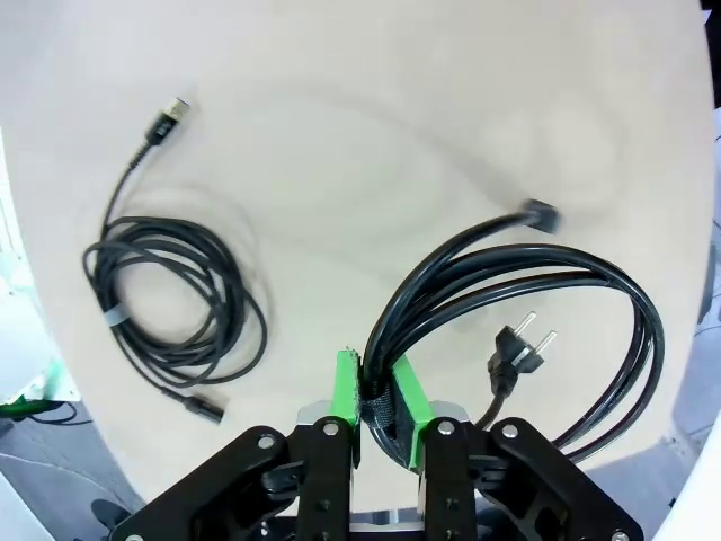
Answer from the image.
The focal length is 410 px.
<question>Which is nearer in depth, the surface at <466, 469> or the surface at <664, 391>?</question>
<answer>the surface at <466, 469></answer>
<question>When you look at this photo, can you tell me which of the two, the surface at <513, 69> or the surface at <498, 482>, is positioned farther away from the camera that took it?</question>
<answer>the surface at <513, 69></answer>
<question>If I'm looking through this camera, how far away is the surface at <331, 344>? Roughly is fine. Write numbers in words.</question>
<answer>thirty centimetres</answer>
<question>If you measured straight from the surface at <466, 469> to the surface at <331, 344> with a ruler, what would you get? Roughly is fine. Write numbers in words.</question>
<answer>twenty-one centimetres</answer>
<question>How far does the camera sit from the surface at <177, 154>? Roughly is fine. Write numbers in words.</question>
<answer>twenty-five centimetres</answer>
